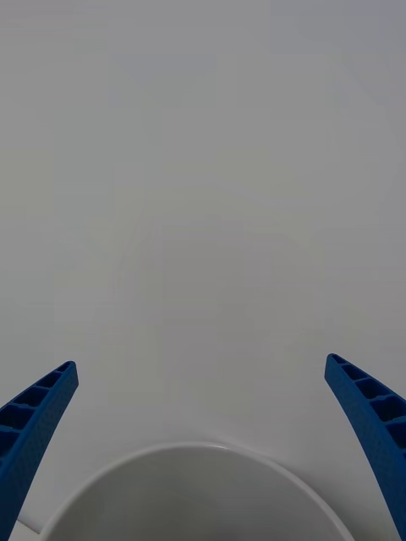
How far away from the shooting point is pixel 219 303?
277mm

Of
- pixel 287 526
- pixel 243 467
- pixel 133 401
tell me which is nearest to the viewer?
pixel 287 526

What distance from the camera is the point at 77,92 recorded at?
31.4 centimetres

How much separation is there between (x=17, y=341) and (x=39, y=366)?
0.040m

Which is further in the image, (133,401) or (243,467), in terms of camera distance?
(133,401)

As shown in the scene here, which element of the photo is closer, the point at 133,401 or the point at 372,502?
the point at 372,502

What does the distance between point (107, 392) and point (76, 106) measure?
0.283 m

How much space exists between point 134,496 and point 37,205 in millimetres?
281

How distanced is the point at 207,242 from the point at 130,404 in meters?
0.177

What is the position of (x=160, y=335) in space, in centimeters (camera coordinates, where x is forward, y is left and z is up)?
(29.6, 3.7, -5.7)

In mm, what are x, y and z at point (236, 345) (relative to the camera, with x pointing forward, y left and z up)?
(271, -28, -61)

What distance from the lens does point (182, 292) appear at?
11.29 inches

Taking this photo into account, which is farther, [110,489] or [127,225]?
[127,225]

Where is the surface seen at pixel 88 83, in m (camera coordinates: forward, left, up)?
(0.310, 0.107, 0.178)

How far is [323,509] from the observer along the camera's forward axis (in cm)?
23.2

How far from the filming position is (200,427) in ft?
0.958

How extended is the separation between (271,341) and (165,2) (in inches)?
11.71

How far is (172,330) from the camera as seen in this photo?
0.291 meters

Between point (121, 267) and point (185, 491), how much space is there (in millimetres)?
199

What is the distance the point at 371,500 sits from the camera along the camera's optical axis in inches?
9.60

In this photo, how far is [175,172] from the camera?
0.934 ft

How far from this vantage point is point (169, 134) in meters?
0.285

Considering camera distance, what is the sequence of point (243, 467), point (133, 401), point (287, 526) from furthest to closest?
point (133, 401) > point (243, 467) > point (287, 526)
